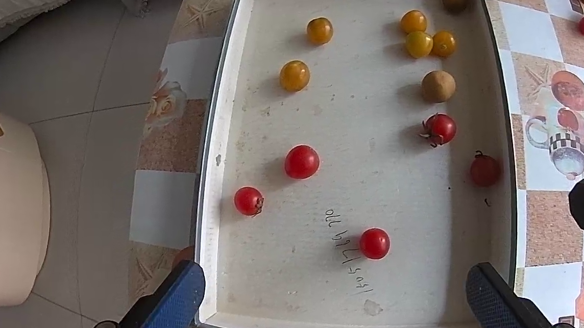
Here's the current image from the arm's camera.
Q1. check: width of the red tomato at [300, 163] < 10 millimeters?
Options: Yes | No
A1. No

Q2. Give me the direct distance from the small yellow tomato at [295, 76] to the matte tan round fruit at [437, 85].
Options: 147 millimeters | 72 millimeters | 103 millimeters | 50 millimeters
A2. 103 millimeters

